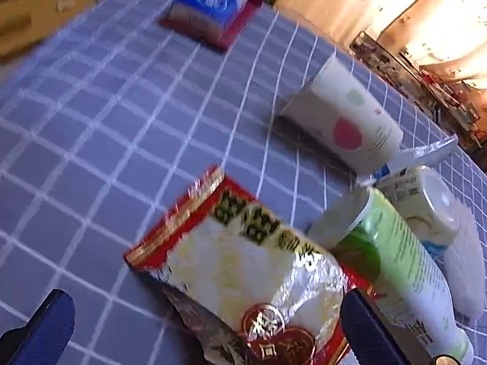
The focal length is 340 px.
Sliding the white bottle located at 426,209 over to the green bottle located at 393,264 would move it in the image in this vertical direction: down.
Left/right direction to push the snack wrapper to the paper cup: right.
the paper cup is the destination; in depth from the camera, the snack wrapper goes farther
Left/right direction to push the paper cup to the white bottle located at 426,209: right.
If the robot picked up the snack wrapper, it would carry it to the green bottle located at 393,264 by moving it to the right in the frame.
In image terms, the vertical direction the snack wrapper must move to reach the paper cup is up.
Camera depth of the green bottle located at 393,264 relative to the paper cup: closer.
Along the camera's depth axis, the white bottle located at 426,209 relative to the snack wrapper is farther.
